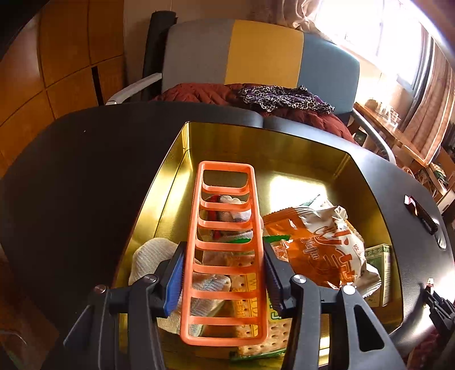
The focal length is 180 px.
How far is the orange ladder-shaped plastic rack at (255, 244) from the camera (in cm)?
11.2
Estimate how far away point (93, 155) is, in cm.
27.2
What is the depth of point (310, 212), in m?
0.157
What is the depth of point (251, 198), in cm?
13.2
